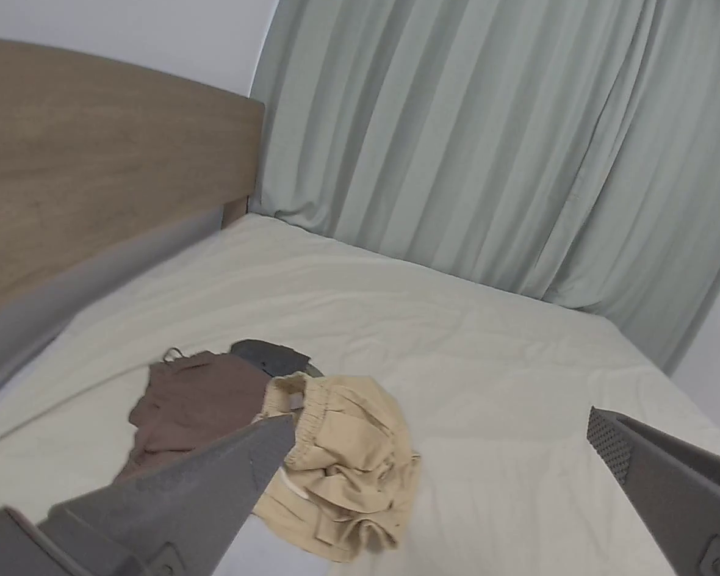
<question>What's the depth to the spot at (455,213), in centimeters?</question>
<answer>132.5cm</answer>
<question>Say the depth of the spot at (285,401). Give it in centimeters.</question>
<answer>51.0cm</answer>
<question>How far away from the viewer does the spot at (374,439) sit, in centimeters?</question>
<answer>42.8cm</answer>
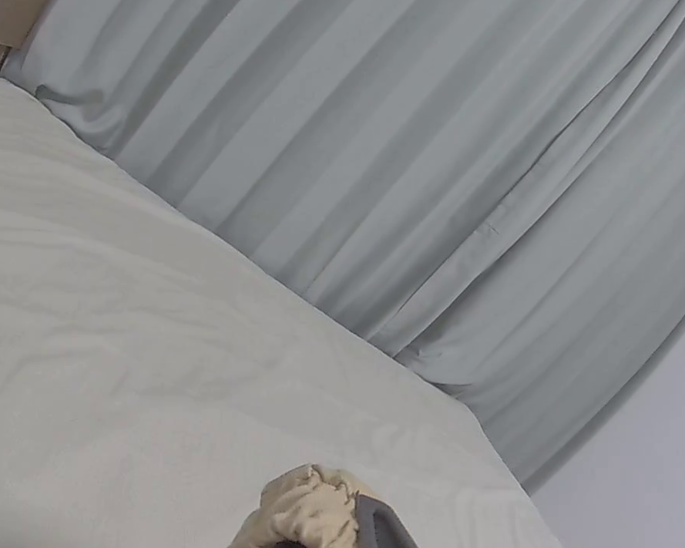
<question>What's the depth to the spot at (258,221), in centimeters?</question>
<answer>114.5cm</answer>
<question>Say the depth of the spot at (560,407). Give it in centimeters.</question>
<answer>166.7cm</answer>
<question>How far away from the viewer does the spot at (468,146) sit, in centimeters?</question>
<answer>119.4cm</answer>
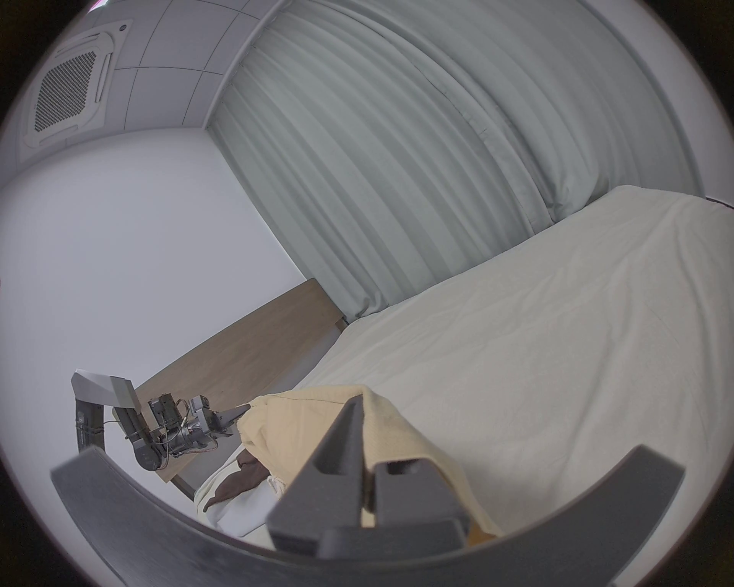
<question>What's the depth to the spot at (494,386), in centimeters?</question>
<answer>31.7cm</answer>
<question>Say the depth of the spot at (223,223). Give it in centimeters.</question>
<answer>122.0cm</answer>
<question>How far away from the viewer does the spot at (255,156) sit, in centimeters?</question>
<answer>123.2cm</answer>
